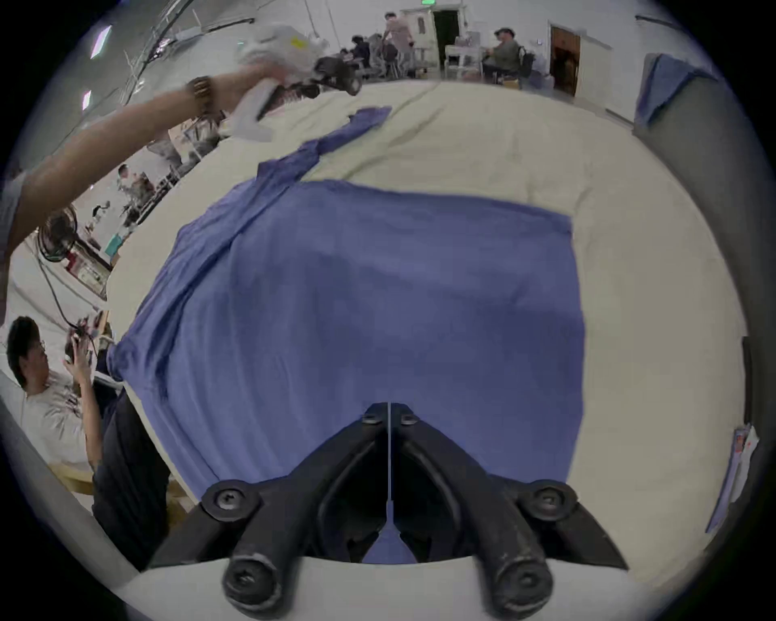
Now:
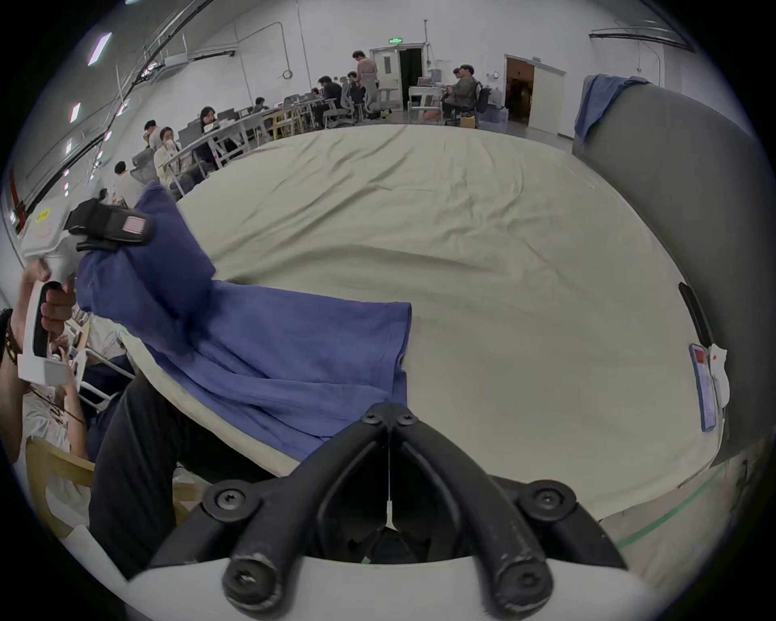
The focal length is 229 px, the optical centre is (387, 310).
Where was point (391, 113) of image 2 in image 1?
[427, 72]
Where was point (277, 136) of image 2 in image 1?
[304, 97]
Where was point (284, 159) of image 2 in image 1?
[293, 122]
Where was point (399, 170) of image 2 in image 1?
[425, 131]
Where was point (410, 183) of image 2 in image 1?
[438, 149]
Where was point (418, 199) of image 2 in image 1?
[448, 174]
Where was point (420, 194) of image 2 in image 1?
[451, 166]
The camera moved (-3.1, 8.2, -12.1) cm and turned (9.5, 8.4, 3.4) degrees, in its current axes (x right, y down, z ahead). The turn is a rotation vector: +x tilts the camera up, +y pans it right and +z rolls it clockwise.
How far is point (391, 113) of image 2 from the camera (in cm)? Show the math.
In image 1: (427, 72)
Lens distortion: too large to triangulate
Estimated depth ~ 289.4 cm
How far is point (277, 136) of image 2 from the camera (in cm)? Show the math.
In image 1: (304, 97)
Lens distortion: too large to triangulate
Estimated depth ~ 382.5 cm
